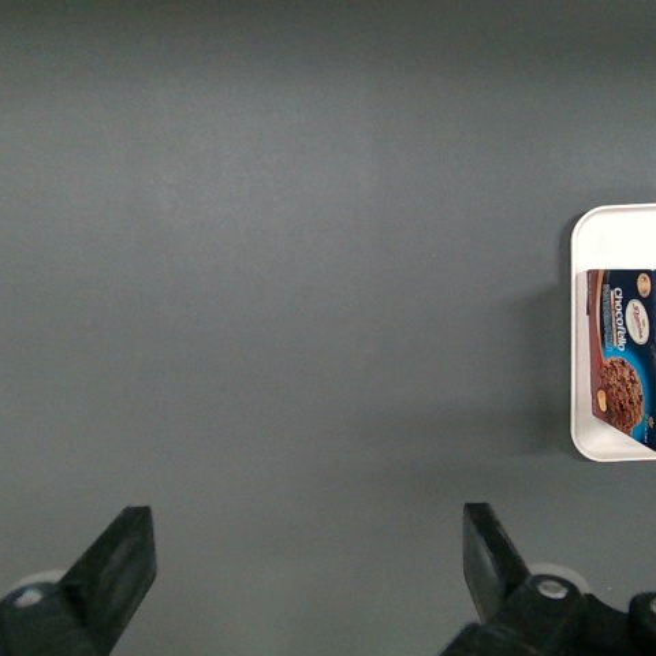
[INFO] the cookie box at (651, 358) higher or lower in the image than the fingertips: Higher.
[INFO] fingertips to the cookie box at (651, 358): 36 cm.
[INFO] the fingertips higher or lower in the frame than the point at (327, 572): Higher.
